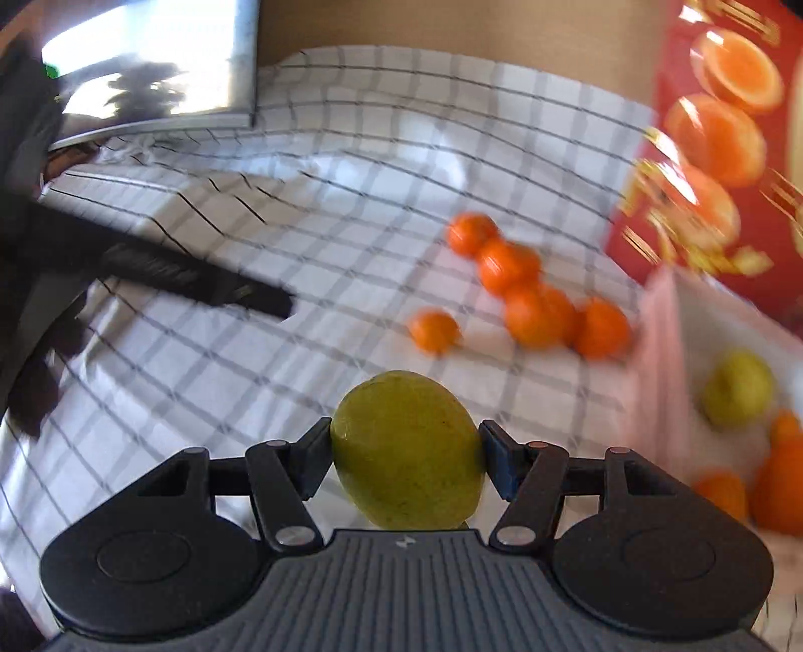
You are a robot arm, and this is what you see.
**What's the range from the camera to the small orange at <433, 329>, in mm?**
230 millimeters

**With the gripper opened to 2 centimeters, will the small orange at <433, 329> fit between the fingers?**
no

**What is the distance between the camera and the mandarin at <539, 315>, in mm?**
226 millimeters

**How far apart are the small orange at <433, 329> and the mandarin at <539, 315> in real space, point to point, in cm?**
6.8 centimeters

